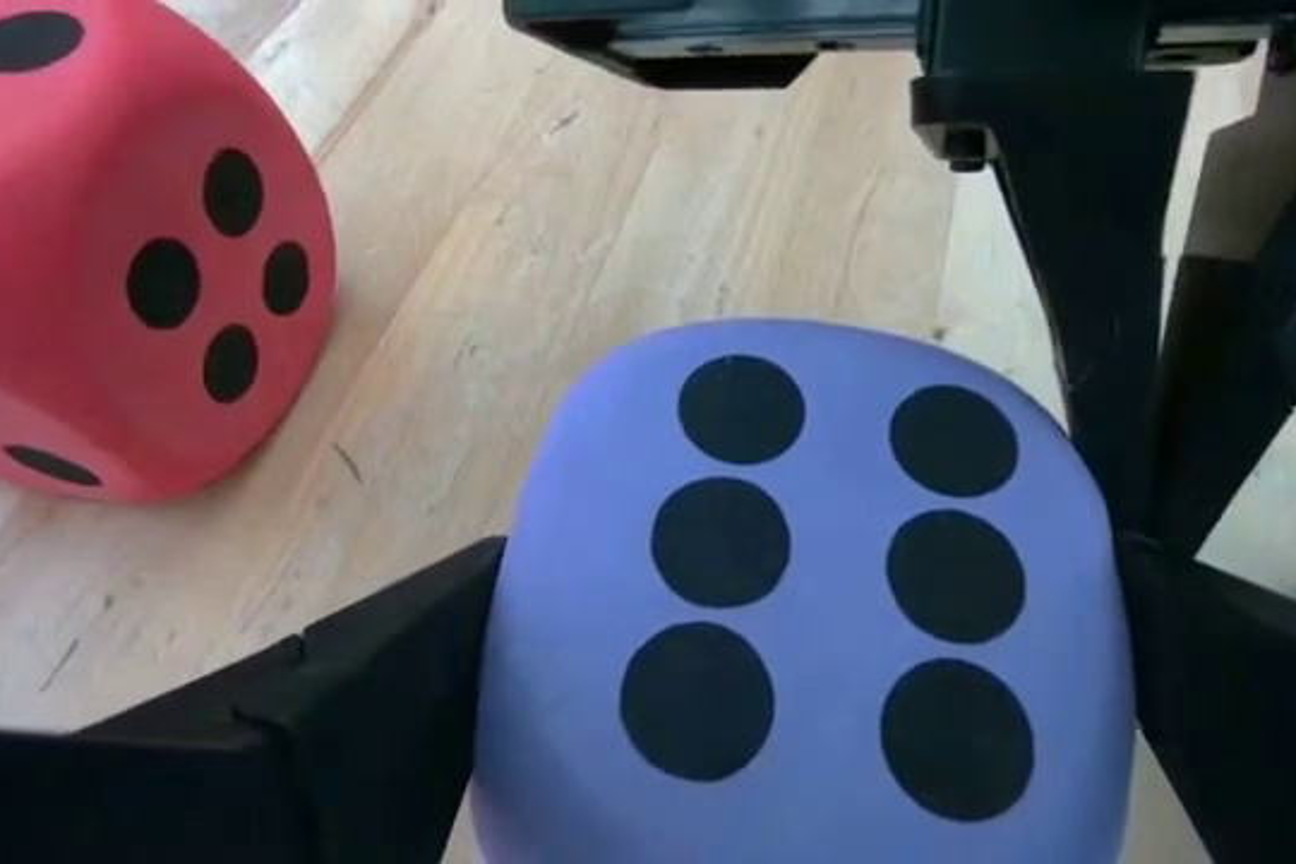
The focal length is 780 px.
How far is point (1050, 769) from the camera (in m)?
0.082
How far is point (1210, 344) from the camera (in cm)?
9.6
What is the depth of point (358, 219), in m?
0.174
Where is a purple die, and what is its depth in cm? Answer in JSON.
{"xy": [810, 673], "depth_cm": 8.4}
